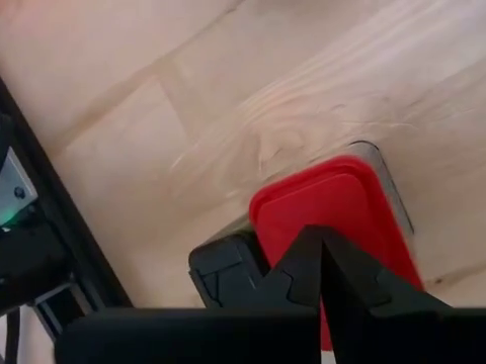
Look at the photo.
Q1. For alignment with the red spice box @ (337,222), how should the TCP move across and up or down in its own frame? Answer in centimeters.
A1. right 0.7, up 0.8

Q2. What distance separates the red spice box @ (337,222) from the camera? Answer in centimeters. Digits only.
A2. 10.6

